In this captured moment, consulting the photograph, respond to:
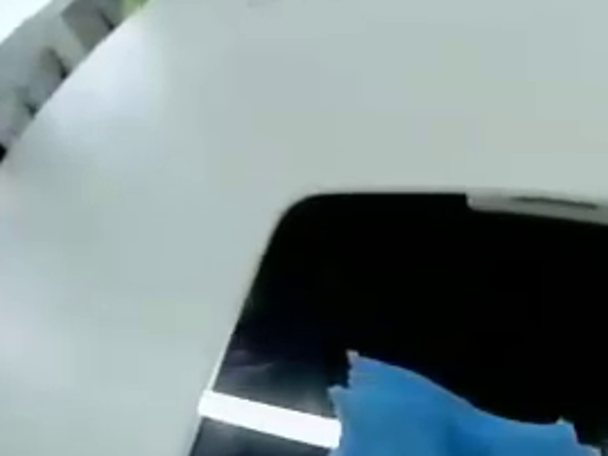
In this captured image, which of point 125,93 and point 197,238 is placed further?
point 125,93

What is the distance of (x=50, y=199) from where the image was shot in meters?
0.41

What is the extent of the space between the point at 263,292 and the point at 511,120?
0.14 metres

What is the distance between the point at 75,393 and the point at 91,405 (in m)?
0.02

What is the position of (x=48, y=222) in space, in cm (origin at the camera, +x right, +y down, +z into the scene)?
(-22.8, -1.9, 38.3)

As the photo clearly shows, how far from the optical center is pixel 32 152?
0.57 m

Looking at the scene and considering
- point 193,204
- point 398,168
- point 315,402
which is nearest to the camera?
point 315,402

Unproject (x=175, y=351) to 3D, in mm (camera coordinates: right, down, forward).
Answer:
(-61, 53, 210)

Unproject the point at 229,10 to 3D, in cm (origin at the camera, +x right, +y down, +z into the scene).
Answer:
(-10.0, -26.3, 52.7)

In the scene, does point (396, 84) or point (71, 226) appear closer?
point (396, 84)

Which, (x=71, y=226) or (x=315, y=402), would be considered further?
(x=71, y=226)

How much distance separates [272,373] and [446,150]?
12.6 centimetres

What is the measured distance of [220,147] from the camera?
304 millimetres

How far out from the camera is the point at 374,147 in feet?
0.77

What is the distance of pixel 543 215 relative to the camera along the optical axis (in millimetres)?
162

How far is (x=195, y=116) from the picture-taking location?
1.166 feet

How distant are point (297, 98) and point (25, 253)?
0.27 m

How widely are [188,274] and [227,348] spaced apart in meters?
0.06

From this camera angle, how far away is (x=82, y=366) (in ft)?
0.79

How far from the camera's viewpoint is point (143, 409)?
198 millimetres

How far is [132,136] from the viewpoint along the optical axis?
39.6 cm

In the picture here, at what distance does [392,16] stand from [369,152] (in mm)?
162

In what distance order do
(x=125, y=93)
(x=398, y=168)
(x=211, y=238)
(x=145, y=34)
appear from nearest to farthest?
(x=398, y=168) → (x=211, y=238) → (x=125, y=93) → (x=145, y=34)
